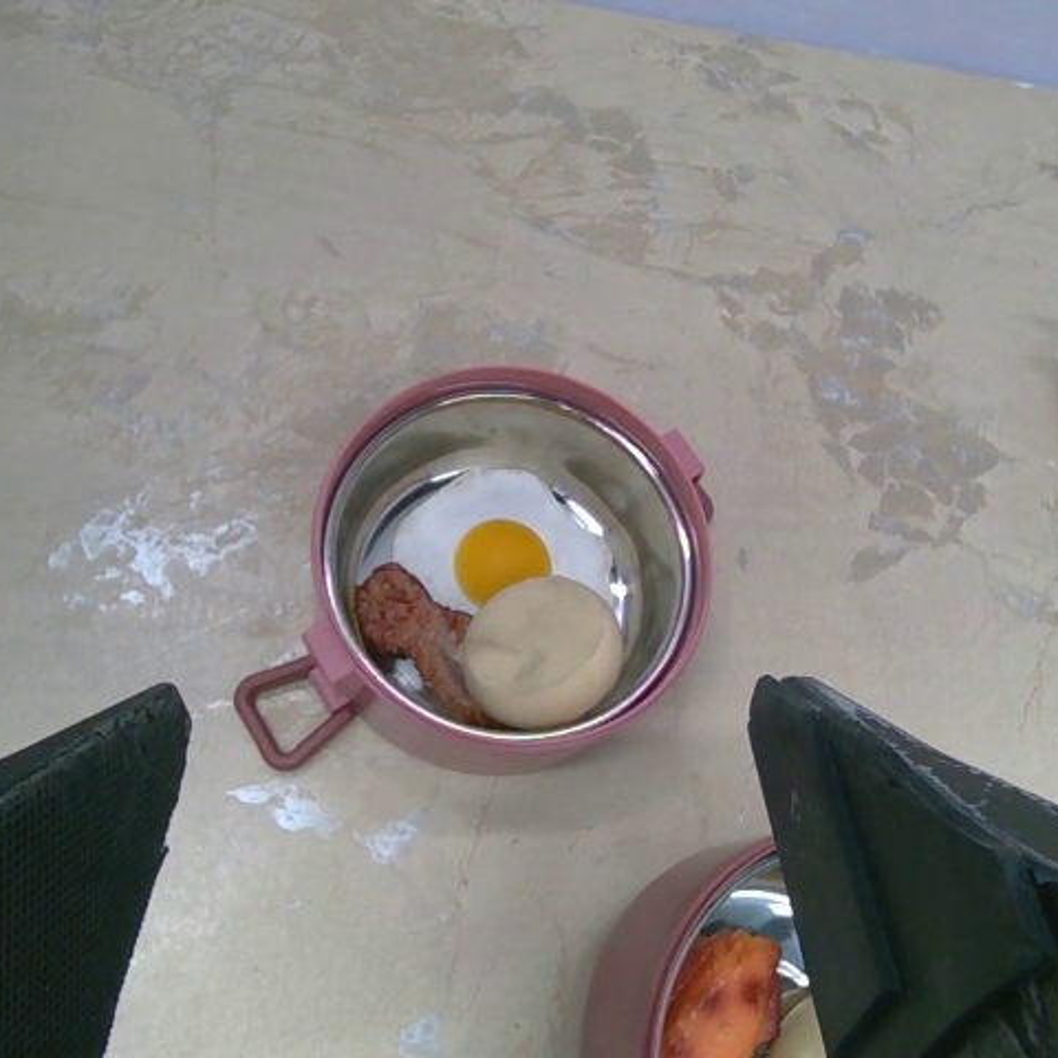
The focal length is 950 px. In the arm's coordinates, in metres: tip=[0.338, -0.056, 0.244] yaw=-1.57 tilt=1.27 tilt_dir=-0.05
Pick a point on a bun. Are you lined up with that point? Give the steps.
Bun: pixel (543, 653)
Going straight down, the gripper lands at: (405, 851)
Error right in the image ≈ 0.041 m
Error up in the image ≈ 0.060 m
Image right, in the arm's axes = (cos(yaw), sin(yaw)) = (cos(-1.57), sin(-1.57)) = (0.001, -1.000)
Image up, in the arm's axes = (-sin(yaw), cos(yaw)) = (1.000, 0.001)
Move = error right · image right + error up · image up = 0.041 · (0.001, -1.000) + 0.060 · (1.000, 0.001) = (0.060, -0.041) m
Goal = tip + move = (0.338, -0.056) + (0.060, -0.041) = (0.398, -0.097) m
Distance to move = √(0.060² + (-0.041)²) = 0.073 m
Lined up (within 0.02 m)? 0.073 ≥ 0.02, so no
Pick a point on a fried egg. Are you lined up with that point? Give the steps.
Fried egg: pixel (497, 558)
Going straight down, the gripper lands at: (405, 851)
Error right in the image ≈ 0.029 m
Error up in the image ≈ 0.112 m
Image right, in the arm's axes = (cos(yaw), sin(yaw)) = (cos(-1.57), sin(-1.57)) = (0.001, -1.000)
Image up, in the arm's axes = (-sin(yaw), cos(yaw)) = (1.000, 0.001)
Move = error right · image right + error up · image up = 0.029 · (0.001, -1.000) + 0.112 · (1.000, 0.001) = (0.112, -0.029) m
Goal = tip + move = (0.338, -0.056) + (0.112, -0.029) = (0.450, -0.085) m
Distance to move = √(0.112² + (-0.029)²) = 0.116 m
Lined up (within 0.02 m)? 0.116 ≥ 0.02, so no
